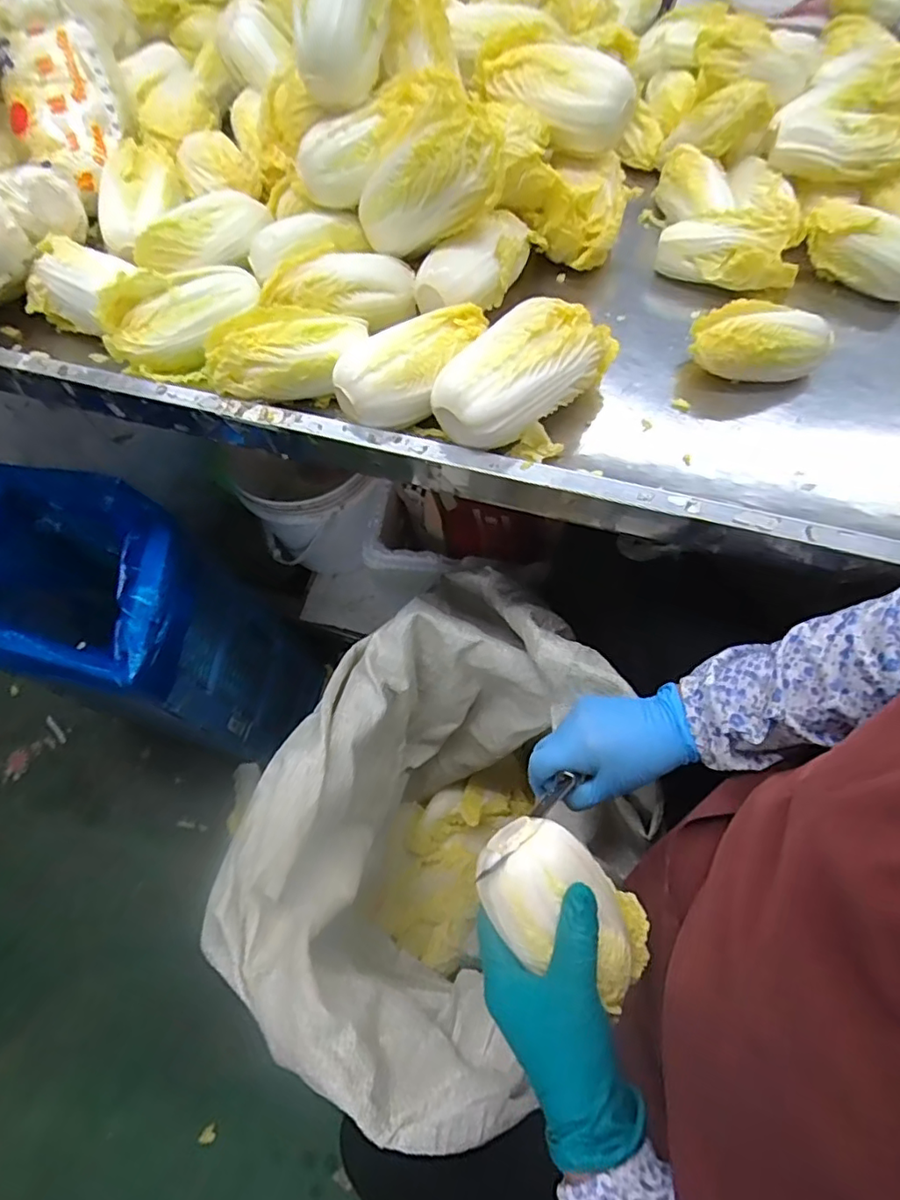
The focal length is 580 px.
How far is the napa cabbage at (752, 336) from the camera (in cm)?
49.6
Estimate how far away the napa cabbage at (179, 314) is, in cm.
53.4
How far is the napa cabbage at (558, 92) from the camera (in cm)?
53.5
